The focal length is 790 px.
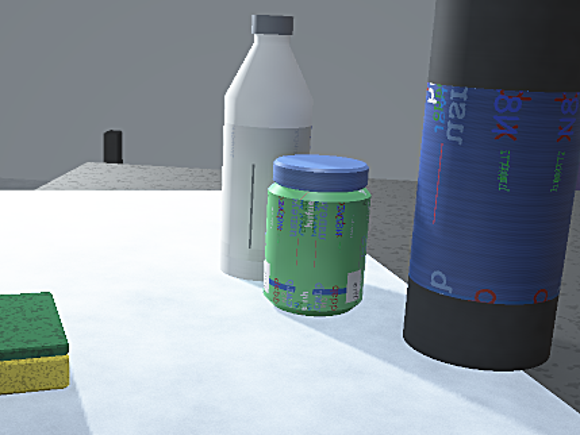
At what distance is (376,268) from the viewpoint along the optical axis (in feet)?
2.08

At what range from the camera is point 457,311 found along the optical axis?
444 mm

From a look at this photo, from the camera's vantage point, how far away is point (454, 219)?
1.432 ft

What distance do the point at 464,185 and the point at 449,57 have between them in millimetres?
69

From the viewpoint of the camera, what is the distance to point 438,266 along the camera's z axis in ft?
1.47

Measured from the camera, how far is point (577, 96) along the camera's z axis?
422 millimetres

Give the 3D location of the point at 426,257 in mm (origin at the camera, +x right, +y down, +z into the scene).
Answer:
(78, 23, 455)

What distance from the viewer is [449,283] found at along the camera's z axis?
0.44 m

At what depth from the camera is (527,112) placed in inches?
16.28

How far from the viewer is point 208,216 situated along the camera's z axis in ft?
2.56

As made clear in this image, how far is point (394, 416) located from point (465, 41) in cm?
19.7

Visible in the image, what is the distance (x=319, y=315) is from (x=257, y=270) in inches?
3.30

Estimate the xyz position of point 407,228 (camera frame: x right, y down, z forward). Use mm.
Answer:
(115, 12, 779)
